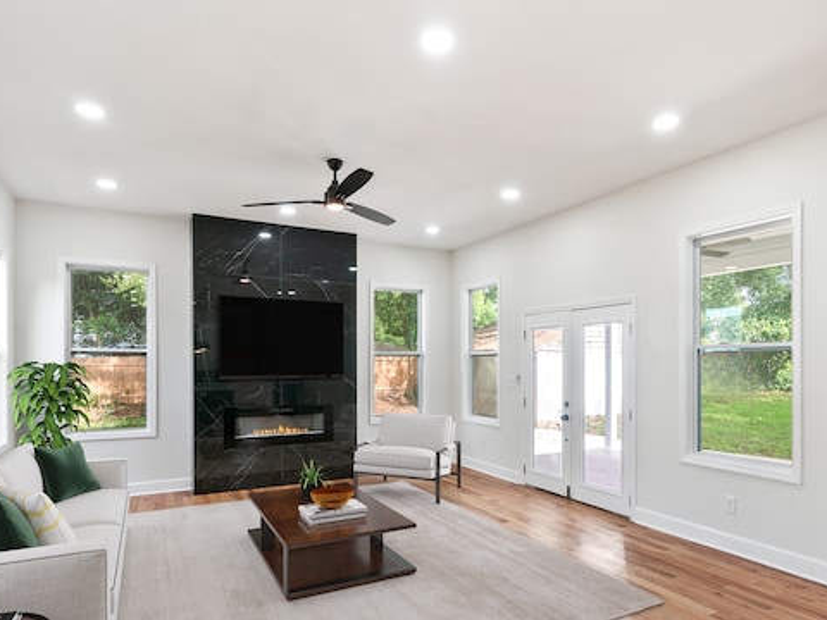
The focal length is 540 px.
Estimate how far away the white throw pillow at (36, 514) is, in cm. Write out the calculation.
Edge pixels: (2, 489), (75, 539)
Real size ≈ 41.1 cm
Apparent size = √((75 - 2)² + (539 - 489)²) = 88 px
Depth = focal length × real size / apparent size = 540 × 41.1 / 88 = 252.2 cm
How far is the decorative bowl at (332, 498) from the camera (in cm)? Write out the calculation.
Edge pixels: (310, 497), (354, 497)
Real size ≈ 28.2 cm
Apparent size = 354 - 310 = 44 px
Depth = focal length × real size / apparent size = 540 × 28.2 / 44 = 346.1 cm
